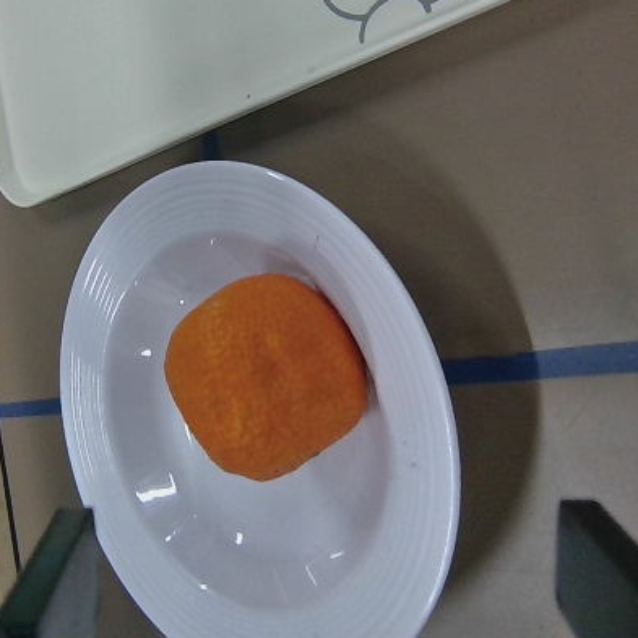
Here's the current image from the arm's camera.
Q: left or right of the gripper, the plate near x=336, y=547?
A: Right for the plate near x=336, y=547.
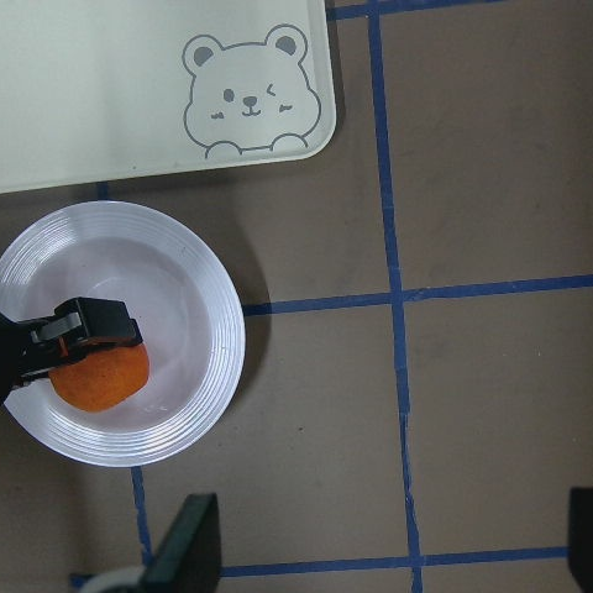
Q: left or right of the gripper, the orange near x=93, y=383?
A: Left for the orange near x=93, y=383.
